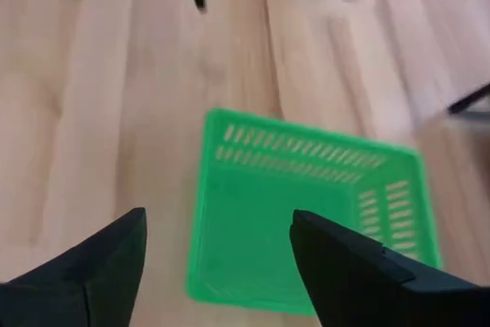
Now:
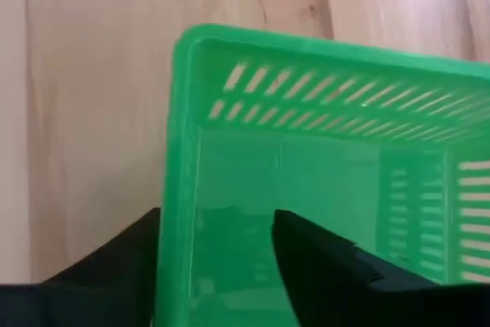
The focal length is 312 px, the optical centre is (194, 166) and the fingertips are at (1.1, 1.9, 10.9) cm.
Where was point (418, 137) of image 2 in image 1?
[334, 176]
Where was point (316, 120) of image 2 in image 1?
[277, 162]
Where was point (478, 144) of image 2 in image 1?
[367, 182]
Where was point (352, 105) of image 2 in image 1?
[296, 154]
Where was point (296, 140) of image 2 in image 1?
[264, 173]
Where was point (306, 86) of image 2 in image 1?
[271, 141]
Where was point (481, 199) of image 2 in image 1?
[371, 211]
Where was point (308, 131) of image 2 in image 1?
[272, 168]
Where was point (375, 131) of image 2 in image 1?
[309, 171]
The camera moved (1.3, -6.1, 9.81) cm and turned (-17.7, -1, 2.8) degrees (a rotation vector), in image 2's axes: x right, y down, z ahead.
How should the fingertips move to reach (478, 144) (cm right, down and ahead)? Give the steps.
In image 1: (367, 182)
Lens distortion: small
Corrected for the turn = (367, 182) rotated by (17.7, 1, -2.8) degrees = (379, 74)
Shift in x = 379 − 478 = -99 px
Pixels from centre = 379 − 194 = 185 px
Depth = (focal length × move right − pixels from centre × move ahead) ÷ shift = (312 × 1.3 − 185 × 9.81) ÷ (-99) = (405.6 − 1814.85) ÷ (-99) = -1409.25 ÷ (-99) = 14.2 cm
Right of the camera ≈ 13.1 cm
Down from the camera ≈ -1.0 cm
From the fingertips = (right, down, depth) − fingertips = (13.1, -1.0, 14.2) − (1.1, 1.9, 10.9) = (12.0, -2.9, 3.3) cm
Is that point where the fingertips would close? no
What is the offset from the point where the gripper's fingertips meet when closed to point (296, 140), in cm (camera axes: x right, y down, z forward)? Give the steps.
In image 1: (264, 173)
Lens distortion: small
Corrected for the turn = (264, 173) rotated by (17.7, 1, -2.8) degrees = (271, 70)
Shift in y = 70 − 140 = -70 px
Pixels from centre = 70 − 166 = -96 px
Depth = (focal length × move down − pixels from centre × move ahead) ÷ shift = (312 × (-6.1) − (-96) × 9.81) ÷ (-70) = (-1903.2 − (-941.76)) ÷ (-70) = -961.44 ÷ (-70) = 13.7 cm
Right of the camera = (x − centre x) × depth ÷ focal length = (296 − 194) × 13.7 ÷ 312 = 4.5 cm
Down from the camera = (y − centre y) × depth ÷ focal length = (140 − 166) × 13.7 ÷ 312 = -1.1 cm
From the fingertips = (right, down, depth) − fingertips = (4.5, -1.1, 13.7) − (1.1, 1.9, 10.9) = (3.4, -3.0, 2.8) cm
Is that point where the fingertips would close? no
